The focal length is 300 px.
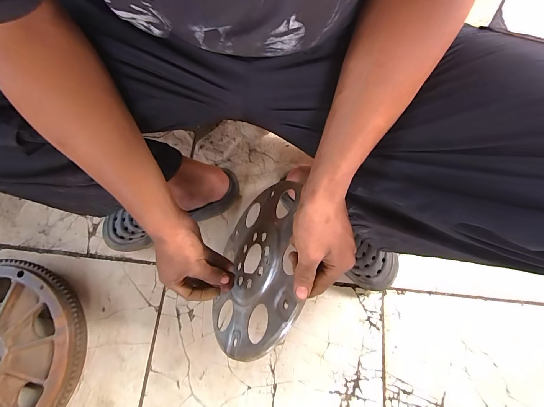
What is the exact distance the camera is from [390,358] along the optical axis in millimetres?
532

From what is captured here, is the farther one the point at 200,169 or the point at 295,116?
the point at 200,169

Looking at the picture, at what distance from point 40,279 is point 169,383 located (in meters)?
0.29

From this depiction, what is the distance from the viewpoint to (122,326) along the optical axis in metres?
0.54

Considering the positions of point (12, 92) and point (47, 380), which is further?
point (47, 380)

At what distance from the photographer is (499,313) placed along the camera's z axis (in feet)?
1.83

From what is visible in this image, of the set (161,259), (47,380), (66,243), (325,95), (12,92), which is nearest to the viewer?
(12,92)

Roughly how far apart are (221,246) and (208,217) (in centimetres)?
6.3

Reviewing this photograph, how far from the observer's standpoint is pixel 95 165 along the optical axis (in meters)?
0.31

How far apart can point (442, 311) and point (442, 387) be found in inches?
4.82

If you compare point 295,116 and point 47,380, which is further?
point 47,380

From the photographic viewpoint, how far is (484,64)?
0.28 metres

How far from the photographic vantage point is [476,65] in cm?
28.3

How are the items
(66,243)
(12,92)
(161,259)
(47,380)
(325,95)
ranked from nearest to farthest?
(12,92) < (325,95) < (161,259) < (47,380) < (66,243)

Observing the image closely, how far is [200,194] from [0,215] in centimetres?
44.9

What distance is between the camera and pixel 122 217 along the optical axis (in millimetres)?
562

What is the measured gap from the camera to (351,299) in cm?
56.2

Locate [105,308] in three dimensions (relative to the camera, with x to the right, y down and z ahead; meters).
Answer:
(-0.308, 0.194, 0.554)

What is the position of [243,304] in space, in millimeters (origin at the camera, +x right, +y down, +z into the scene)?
(-41, 146, 438)

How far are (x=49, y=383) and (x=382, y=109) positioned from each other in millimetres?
615

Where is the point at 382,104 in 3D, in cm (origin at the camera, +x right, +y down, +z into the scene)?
(10.3, -9.3, 28.1)

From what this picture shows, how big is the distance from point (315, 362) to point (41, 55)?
559 millimetres

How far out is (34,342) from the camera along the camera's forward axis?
50.7cm
